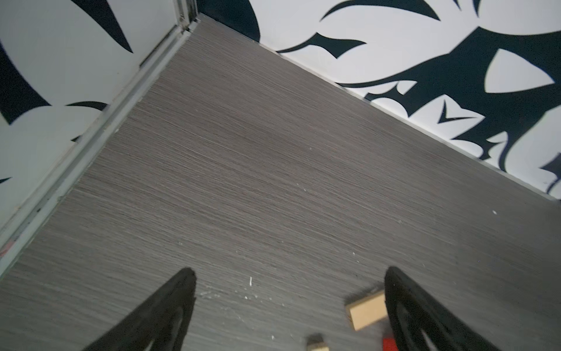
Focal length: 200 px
the point at (x=465, y=237) further from lens than the point at (x=93, y=216)
Yes or no?
yes
Say how far the point at (x=76, y=80) is from the point at (x=448, y=83). Give it in centimeters.
Estimated: 62.9 centimetres.
how far away is the point at (x=448, y=83) from the camera in this shot
Give it in centimeters.
39.4 centimetres from the camera.
Depth estimate for the point at (x=312, y=285), please. Give it in centimeters.
It's roughly 28.0 centimetres from the lens.
I'd like to know the distance between the point at (x=93, y=216) and the point at (x=465, y=237). Give it in centimeters.
About 60.9 centimetres apart.
What distance separates the point at (x=202, y=95) from the camera in centimeters?
Roughly 33.2 centimetres.
Range to the point at (x=91, y=68) in centimeters?
Approximately 28.4 centimetres.
